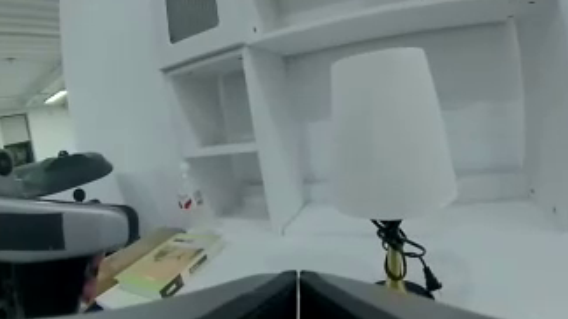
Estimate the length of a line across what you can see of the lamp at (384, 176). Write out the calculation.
Actual size ≈ 13.6 cm
Edges: (332, 187), (451, 163)
Size in pixels = sqrt((451 - 332)^2 + (187 - 163)^2) = 121 px
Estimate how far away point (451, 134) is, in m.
0.72
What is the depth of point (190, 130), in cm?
80.0
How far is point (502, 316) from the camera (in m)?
0.30
